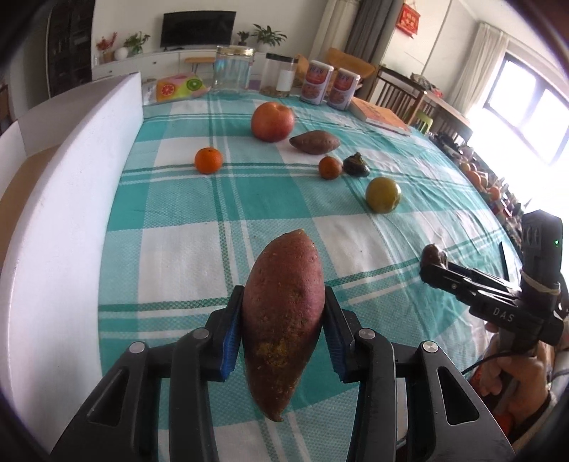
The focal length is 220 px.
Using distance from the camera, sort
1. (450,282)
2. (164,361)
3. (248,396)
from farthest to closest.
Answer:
(450,282)
(248,396)
(164,361)

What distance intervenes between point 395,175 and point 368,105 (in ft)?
1.230

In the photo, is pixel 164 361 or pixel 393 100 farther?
pixel 393 100

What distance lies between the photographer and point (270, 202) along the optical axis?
0.789ft

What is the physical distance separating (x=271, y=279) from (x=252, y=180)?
0.189 m

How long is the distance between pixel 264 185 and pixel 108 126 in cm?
20.0

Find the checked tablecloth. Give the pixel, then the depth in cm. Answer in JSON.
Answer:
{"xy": [178, 256], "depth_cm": 17.6}

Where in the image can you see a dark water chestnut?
(433, 255)

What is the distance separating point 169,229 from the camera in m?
0.190

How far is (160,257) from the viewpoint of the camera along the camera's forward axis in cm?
17.0

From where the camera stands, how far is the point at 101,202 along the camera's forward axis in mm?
159

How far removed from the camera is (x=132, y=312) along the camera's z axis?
13.6 centimetres

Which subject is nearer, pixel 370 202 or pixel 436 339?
pixel 436 339

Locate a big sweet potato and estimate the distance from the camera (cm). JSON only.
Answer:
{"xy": [283, 320], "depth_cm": 8.3}

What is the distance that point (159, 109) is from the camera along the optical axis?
1.109ft

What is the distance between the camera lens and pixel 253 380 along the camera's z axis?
0.077m

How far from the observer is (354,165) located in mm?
298

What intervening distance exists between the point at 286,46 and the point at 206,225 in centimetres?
294.4

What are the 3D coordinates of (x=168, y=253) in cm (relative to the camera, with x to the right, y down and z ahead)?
(-9.9, 1.6, 17.5)

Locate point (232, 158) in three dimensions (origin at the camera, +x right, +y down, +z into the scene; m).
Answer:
(-0.066, -0.103, 0.277)
